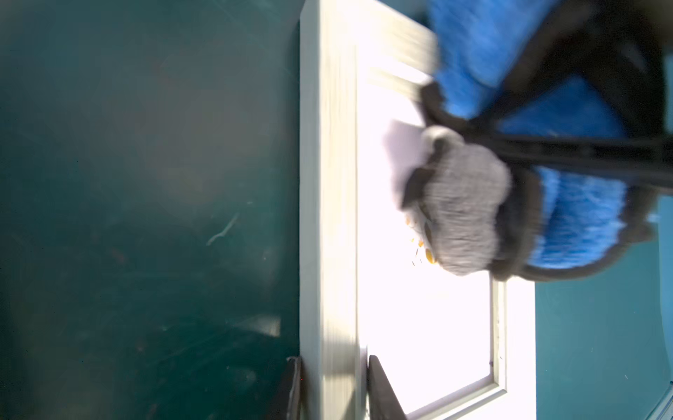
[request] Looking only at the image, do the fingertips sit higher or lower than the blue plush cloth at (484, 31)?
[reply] In the image, the fingertips appear lower than the blue plush cloth at (484, 31).
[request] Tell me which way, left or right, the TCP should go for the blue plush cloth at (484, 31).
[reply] Looks like right.
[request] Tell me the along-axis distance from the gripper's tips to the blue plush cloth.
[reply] About 39 millimetres along the axis.
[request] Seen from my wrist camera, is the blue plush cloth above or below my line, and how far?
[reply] Looks like 106 millimetres up.
